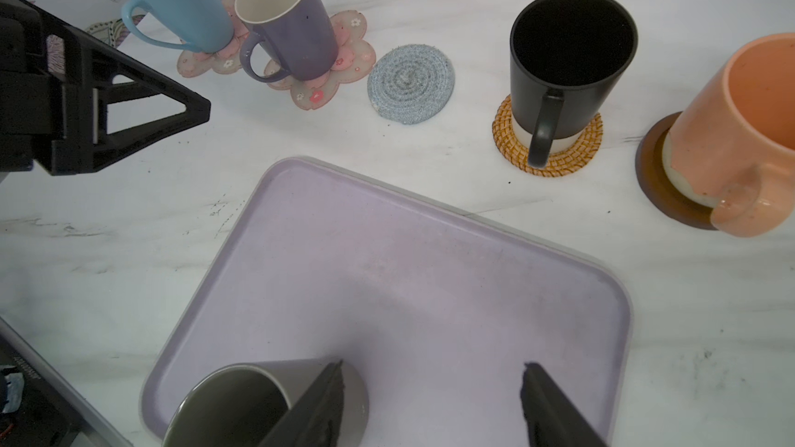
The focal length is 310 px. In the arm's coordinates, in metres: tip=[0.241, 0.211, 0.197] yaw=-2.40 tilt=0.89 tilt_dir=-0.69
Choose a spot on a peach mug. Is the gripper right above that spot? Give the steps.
Peach mug: at (785, 118)
Where the gripper would land: (468, 367)
Error right in the picture ≈ 0.255 m
Error up in the picture ≈ 0.168 m
Picture right, in the arm's axes = (cos(yaw), sin(yaw)) = (cos(-2.40), sin(-2.40)) = (-0.737, -0.675)
Picture up, in the arm's axes = (-sin(yaw), cos(yaw)) = (0.675, -0.737)
Move = error right · picture right + error up · picture up = 0.255 · (-0.737, -0.675) + 0.168 · (0.675, -0.737) = (-0.075, -0.296) m
New position = tip + move = (0.241, 0.211) + (-0.075, -0.296) = (0.166, -0.085) m
Distance to move = √((-0.075)² + (-0.296)²) = 0.305 m
Lined up (within 0.02 m)? 0.305 ≥ 0.02, so no
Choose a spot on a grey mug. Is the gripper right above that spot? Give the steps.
Grey mug: at (295, 29)
Where the gripper would land: (468, 367)
Error right in the picture ≈ -0.171 m
Error up in the picture ≈ 0.308 m
Picture right, in the arm's axes = (cos(yaw), sin(yaw)) = (cos(-2.40), sin(-2.40)) = (-0.737, -0.675)
Picture up, in the arm's axes = (-sin(yaw), cos(yaw)) = (0.675, -0.737)
Move = error right · picture right + error up · picture up = -0.171 · (-0.737, -0.675) + 0.308 · (0.675, -0.737) = (0.334, -0.112) m
New position = tip + move = (0.241, 0.211) + (0.334, -0.112) = (0.575, 0.099) m
Distance to move = √(0.334² + (-0.112)²) = 0.352 m
Lined up (within 0.02 m)? 0.352 ≥ 0.02, so no
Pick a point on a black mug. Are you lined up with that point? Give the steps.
Black mug: at (572, 35)
Where the gripper would land: (468, 367)
Error right in the picture ≈ 0.103 m
Error up in the picture ≈ 0.244 m
Picture right, in the arm's axes = (cos(yaw), sin(yaw)) = (cos(-2.40), sin(-2.40)) = (-0.737, -0.675)
Picture up, in the arm's axes = (-sin(yaw), cos(yaw)) = (0.675, -0.737)
Move = error right · picture right + error up · picture up = 0.103 · (-0.737, -0.675) + 0.244 · (0.675, -0.737) = (0.089, -0.249) m
New position = tip + move = (0.241, 0.211) + (0.089, -0.249) = (0.330, -0.038) m
Distance to move = √(0.089² + (-0.249)²) = 0.264 m
Lined up (within 0.02 m)? 0.264 ≥ 0.02, so no
